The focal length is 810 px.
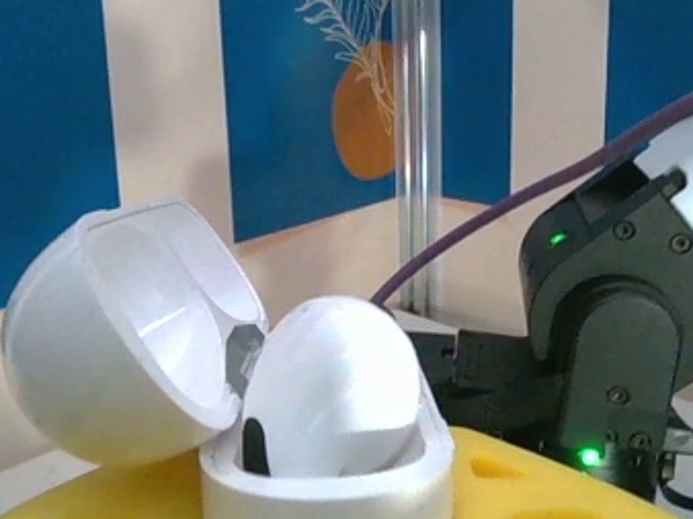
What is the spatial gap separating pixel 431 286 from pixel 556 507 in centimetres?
95.7

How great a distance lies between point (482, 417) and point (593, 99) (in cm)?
61.5

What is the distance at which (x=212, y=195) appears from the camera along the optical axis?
2.588 feet

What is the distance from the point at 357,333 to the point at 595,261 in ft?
0.642

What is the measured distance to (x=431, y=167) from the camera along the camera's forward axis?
3.209ft

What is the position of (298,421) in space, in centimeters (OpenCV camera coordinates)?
(-0.4, 1.3, 6.9)

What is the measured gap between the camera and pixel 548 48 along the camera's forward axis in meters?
0.842

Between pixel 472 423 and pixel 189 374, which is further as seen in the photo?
pixel 472 423

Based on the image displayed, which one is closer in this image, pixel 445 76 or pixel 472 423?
pixel 472 423

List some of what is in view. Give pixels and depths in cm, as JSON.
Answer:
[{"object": "open charging case", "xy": [324, 497], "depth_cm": 5.8}]

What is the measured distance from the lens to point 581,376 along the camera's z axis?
0.829 ft

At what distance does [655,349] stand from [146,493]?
0.205 metres

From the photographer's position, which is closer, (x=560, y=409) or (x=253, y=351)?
(x=253, y=351)

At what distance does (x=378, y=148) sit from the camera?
955 millimetres

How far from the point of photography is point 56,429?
6.8 cm

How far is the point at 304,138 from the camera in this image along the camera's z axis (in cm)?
86.2

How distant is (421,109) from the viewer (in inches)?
37.60

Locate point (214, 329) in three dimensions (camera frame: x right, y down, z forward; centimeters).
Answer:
(-1.3, 0.6, 7.7)
